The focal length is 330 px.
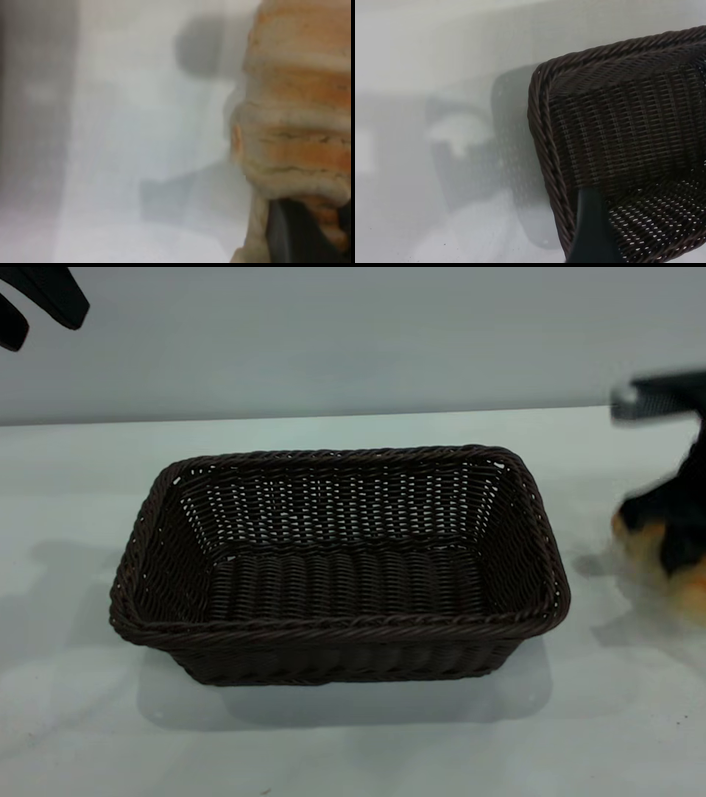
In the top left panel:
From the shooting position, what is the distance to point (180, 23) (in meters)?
0.165

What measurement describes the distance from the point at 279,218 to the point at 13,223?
153 mm

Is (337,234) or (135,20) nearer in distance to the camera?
(337,234)

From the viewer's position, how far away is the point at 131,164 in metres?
0.183

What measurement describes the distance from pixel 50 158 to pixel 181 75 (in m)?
0.084

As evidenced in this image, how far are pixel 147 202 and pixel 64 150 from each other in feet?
0.175

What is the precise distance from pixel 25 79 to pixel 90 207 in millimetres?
77

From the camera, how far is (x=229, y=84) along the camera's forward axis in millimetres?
173

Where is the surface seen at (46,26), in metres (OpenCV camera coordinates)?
(-0.062, -0.053, 0.167)

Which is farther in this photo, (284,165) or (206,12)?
(206,12)

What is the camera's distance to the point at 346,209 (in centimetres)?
10.9

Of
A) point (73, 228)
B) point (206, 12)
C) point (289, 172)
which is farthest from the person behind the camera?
point (73, 228)

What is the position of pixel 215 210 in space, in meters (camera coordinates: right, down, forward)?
(0.024, 0.043, 0.189)

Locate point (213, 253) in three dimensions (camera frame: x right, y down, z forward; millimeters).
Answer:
(24, 69, 194)

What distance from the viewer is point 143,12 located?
0.539 ft

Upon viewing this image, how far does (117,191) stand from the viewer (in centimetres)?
18.7

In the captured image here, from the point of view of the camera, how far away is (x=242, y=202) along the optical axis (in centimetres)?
18.7

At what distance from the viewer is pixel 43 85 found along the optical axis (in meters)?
0.174

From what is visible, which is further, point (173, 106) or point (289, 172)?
point (173, 106)

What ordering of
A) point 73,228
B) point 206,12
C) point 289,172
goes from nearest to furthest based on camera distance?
point 289,172, point 206,12, point 73,228

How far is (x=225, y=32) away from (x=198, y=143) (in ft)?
0.193

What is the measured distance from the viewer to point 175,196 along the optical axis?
187 mm

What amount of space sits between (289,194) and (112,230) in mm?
123
